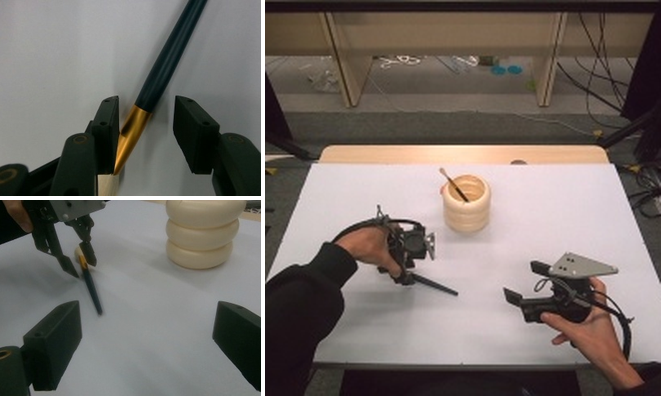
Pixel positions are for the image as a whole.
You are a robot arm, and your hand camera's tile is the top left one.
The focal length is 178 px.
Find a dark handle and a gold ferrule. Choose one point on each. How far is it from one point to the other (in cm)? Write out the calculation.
Dark handle: pixel (168, 61), depth: about 10.0 cm
Gold ferrule: pixel (133, 131), depth: about 10.5 cm
Difference across the image: about 4.5 cm
Depth difference = 10.5 - 10.0 = 0.5 cm
Total distance = sqrt(difference across the image^2 + depth difference^2) = sqrt(4.5^2 + 0.5^2) = 4.5 cm
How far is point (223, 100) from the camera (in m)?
0.111
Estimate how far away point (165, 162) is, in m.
0.122
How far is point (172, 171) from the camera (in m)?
0.123
